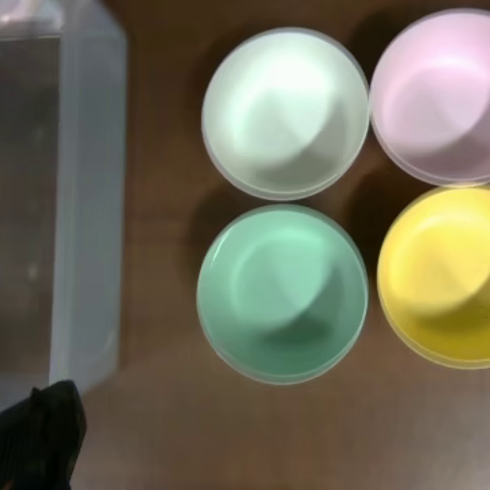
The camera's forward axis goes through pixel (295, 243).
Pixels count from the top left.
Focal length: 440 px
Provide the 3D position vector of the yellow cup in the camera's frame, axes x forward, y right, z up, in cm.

(33.7, 13.3, -1.5)

